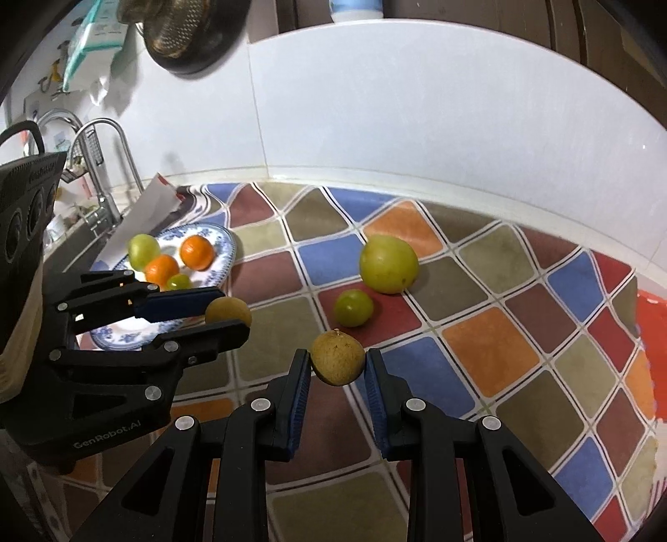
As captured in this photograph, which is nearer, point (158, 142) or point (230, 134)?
point (230, 134)

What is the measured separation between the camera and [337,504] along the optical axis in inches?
4.22

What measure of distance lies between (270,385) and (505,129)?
28.9cm

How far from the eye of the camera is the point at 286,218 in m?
0.325

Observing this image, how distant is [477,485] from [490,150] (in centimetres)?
27.8

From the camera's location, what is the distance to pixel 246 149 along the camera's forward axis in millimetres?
317

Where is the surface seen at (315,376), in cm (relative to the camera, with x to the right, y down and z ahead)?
(-1.5, 6.1, 17.0)

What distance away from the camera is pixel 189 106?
28.6cm

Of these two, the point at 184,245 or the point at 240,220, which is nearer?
the point at 184,245

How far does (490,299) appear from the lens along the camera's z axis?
0.206 meters

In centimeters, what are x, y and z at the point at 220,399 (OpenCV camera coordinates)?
(-8.3, 8.0, 15.8)

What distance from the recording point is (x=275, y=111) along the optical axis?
262 mm

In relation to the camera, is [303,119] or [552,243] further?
[303,119]

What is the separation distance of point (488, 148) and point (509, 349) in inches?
7.75

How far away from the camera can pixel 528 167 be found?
7.61 inches

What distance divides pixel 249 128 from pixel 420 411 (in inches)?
14.50

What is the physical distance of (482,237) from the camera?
231 mm

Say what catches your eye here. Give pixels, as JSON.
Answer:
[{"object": "sink tap", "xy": [94, 169]}]
